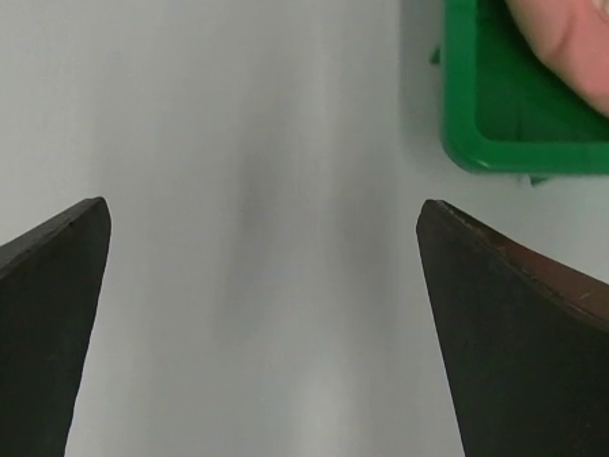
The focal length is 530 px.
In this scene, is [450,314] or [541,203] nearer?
[450,314]

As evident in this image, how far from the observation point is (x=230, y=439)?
0.244 m

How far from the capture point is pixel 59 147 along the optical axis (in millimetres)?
286

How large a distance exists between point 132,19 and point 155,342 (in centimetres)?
19.2

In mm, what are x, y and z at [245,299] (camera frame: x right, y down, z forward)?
(-28, 35, 262)

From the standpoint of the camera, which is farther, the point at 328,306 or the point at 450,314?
the point at 328,306

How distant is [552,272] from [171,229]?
212 millimetres

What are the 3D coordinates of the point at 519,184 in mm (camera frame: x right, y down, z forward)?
(111, -23, 272)

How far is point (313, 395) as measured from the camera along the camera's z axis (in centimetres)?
24.8

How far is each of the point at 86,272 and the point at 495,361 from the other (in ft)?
0.299

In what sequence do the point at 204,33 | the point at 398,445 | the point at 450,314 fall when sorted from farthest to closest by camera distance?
the point at 204,33
the point at 398,445
the point at 450,314

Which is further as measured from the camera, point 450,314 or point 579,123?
point 579,123

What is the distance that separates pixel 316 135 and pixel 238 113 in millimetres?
45

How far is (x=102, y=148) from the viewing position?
28.5 cm

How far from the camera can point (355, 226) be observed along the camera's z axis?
0.885 feet

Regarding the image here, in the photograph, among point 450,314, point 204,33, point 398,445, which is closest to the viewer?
point 450,314

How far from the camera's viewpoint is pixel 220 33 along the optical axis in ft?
0.984

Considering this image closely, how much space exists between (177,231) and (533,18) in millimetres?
203

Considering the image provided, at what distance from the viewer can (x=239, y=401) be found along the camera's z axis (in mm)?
249

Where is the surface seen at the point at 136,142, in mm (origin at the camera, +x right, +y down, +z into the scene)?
(-92, -49, 285)

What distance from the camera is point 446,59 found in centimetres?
23.5

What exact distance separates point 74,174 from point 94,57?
0.245ft

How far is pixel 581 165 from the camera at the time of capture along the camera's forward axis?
0.226 m
